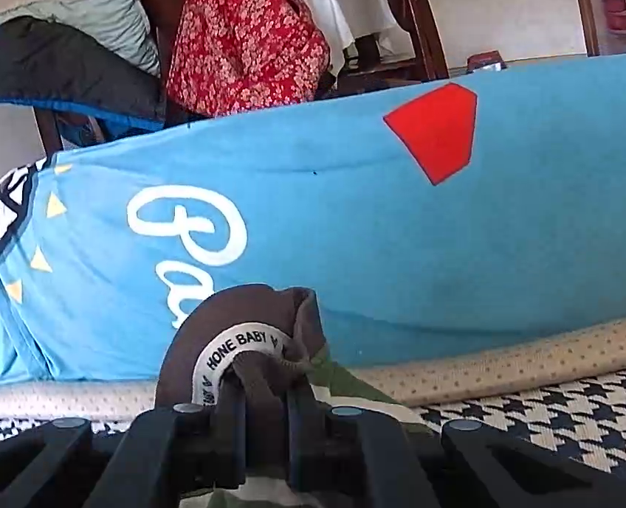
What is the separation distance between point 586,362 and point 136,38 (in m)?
1.340

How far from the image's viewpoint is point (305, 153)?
1.127ft

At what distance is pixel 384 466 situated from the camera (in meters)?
0.076

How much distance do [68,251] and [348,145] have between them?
21.7 centimetres

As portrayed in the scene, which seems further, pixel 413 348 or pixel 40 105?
pixel 40 105

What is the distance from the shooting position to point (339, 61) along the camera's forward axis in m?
1.584

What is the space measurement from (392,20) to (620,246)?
6.604 feet

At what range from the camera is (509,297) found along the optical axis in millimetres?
327

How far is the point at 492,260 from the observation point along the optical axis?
327 mm

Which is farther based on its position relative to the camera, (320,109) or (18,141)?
(18,141)

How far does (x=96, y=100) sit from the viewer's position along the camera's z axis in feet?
4.340

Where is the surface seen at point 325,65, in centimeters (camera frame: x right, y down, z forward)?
(3.2, -42.0, 117.9)

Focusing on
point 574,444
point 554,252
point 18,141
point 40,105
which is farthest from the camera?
point 18,141

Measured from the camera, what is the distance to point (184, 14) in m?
1.245

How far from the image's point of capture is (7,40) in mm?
1228

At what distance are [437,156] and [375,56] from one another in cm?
202.0

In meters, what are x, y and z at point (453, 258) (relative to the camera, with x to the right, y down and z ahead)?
(0.087, 0.003, 0.332)
